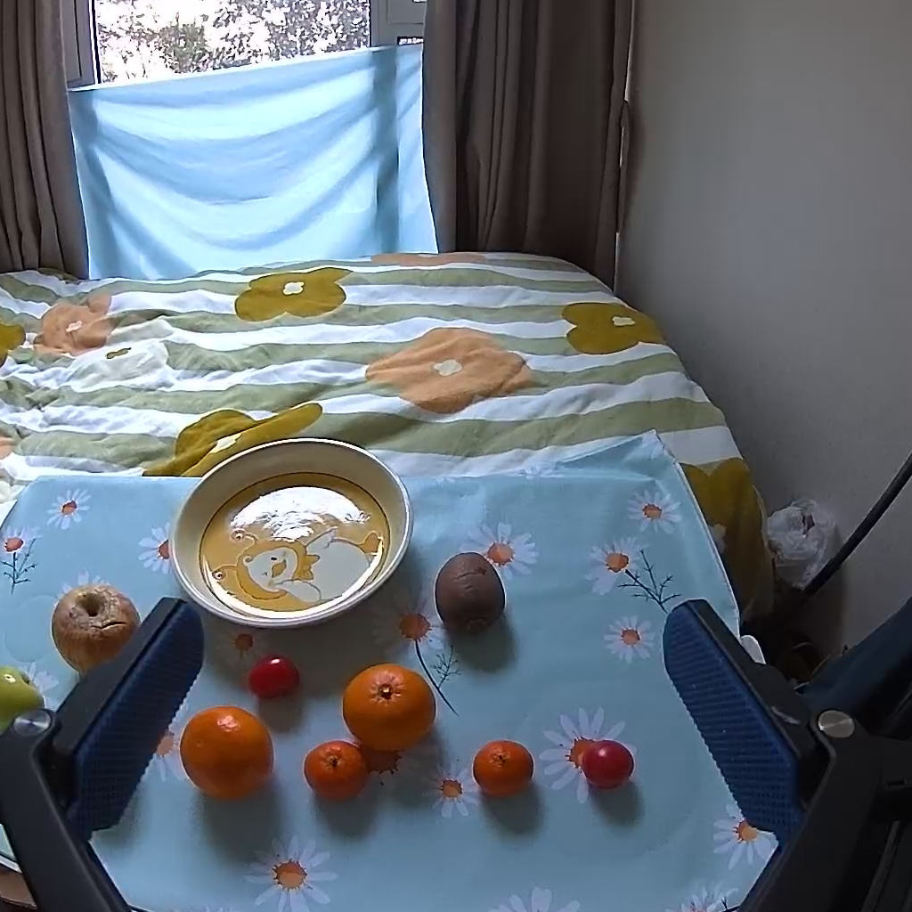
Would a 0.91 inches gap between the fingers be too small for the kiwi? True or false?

True

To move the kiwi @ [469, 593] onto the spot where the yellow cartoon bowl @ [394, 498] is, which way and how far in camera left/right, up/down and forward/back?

Left by 2.3 inches / up by 2.4 inches / forward by 3.3 inches

